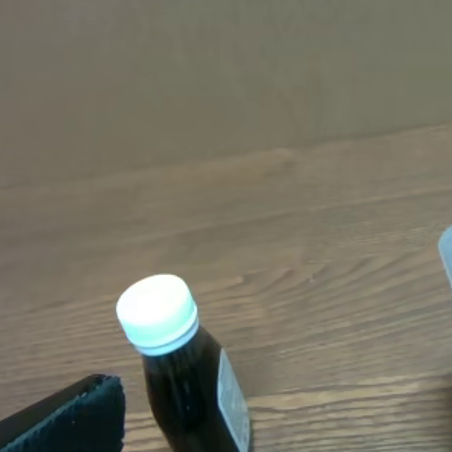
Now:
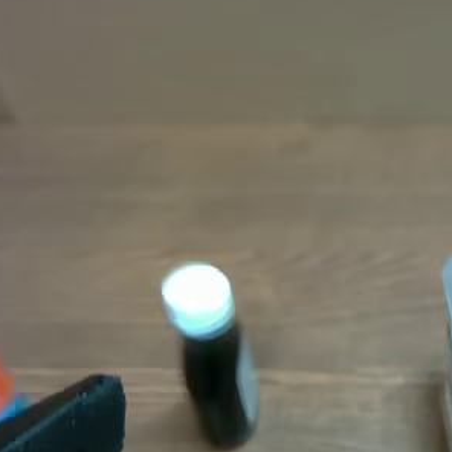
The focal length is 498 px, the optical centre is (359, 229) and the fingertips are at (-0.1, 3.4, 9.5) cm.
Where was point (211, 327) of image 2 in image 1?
[175, 342]
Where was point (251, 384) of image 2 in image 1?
[240, 413]
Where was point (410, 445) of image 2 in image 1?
out of view
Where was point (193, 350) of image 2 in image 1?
[157, 372]
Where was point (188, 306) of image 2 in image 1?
[146, 320]
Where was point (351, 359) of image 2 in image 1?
[356, 372]
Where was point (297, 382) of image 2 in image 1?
[296, 406]
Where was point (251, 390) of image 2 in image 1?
[240, 420]
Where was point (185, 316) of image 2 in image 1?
[144, 333]
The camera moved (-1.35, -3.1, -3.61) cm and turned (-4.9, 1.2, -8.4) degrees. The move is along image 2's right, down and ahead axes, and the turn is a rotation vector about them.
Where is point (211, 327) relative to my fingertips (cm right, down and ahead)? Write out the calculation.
Same point in image 1: (175, 342)
Lens distortion: small
Corrected for the turn = (175, 342) rotated by (4.9, -1.2, 8.4) degrees = (154, 270)
Disparity in x = 154 - 211 = -57 px
Pixels from centre = 154 - 359 = -205 px
Depth = (focal length · move right - pixels from centre · move ahead) / disparity = (498 · (-1.35) - (-205) · (-3.61)) / (-57) = (-672.3 - 740.05) / (-57) = -1412.35 / (-57) = 24.8 cm
Right of the camera = (x - centre x) · depth / focal length = (211 - 359) · 24.8 / 498 = -7.4 cm
Down from the camera = (y - centre y) · depth / focal length = (327 - 229) · 24.8 / 498 = 4.9 cm
Offset = (right, down, depth) - fingertips = (-7.4, 4.9, 24.8) - (-0.1, 3.4, 9.5) = (-7.3, 1.5, 15.3) cm
Between the fingers? no
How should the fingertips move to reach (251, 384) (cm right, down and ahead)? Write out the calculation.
Same point in image 1: (240, 413)
Lens distortion: small
Corrected for the turn = (240, 413) rotated by (4.9, -1.2, 8.4) degrees = (210, 348)
Disparity in x = 210 - 251 = -41 px
Pixels from centre = 210 - 359 = -149 px
Depth = (focal length · move right - pixels from centre · move ahead) / disparity = (498 · (-1.35) - (-149) · (-3.61)) / (-41) = (-672.3 - 537.89) / (-41) = -1210.19 / (-41) = 29.5 cm
Right of the camera = (x - centre x) · depth / focal length = (251 - 359) · 29.5 / 498 = -6.4 cm
Down from the camera = (y - centre y) · depth / focal length = (384 - 229) · 29.5 / 498 = 9.2 cm
Offset = (right, down, depth) - fingertips = (-6.4, 9.2, 29.5) - (-0.1, 3.4, 9.5) = (-6.3, 5.8, 20.0) cm
Between the fingers? no
